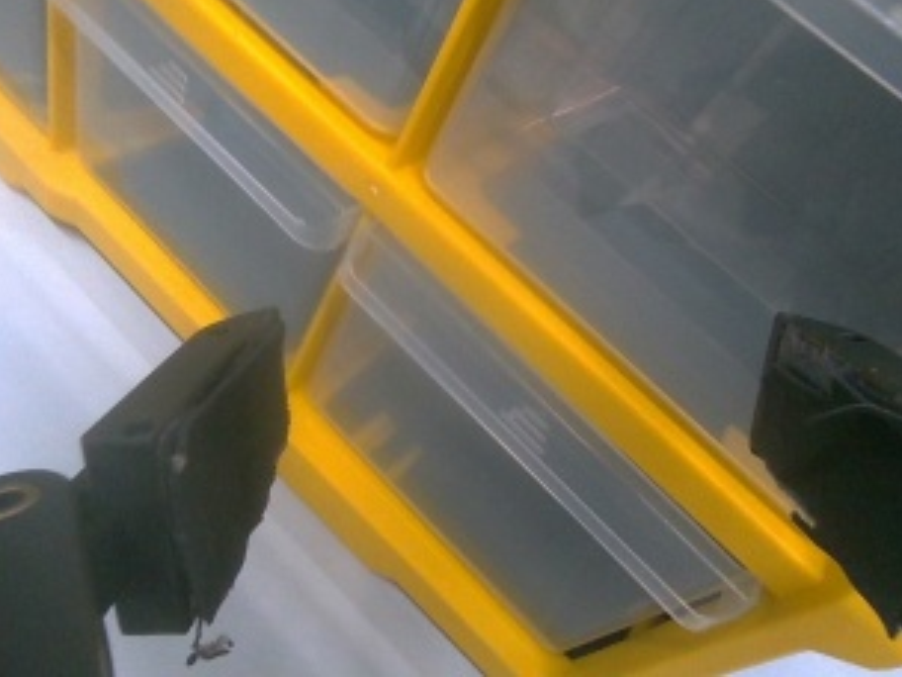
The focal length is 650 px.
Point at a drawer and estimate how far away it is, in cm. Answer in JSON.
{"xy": [494, 482], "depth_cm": 17.2}
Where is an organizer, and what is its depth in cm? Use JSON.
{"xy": [357, 16], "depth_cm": 13.5}
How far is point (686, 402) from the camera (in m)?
0.130
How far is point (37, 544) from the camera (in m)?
0.056
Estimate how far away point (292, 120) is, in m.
0.149
